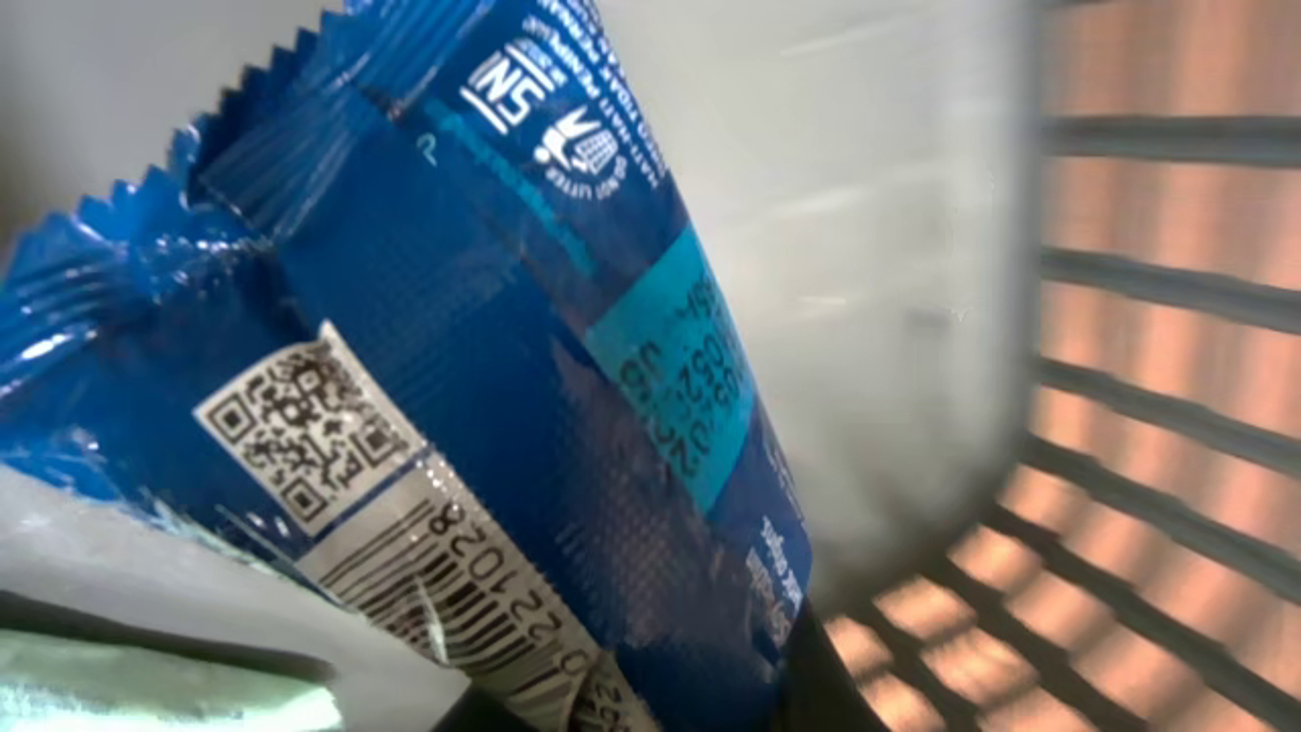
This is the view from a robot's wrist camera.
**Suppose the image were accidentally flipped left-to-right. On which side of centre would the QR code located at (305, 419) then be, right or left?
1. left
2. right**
2

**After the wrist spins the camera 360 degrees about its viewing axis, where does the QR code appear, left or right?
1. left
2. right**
1

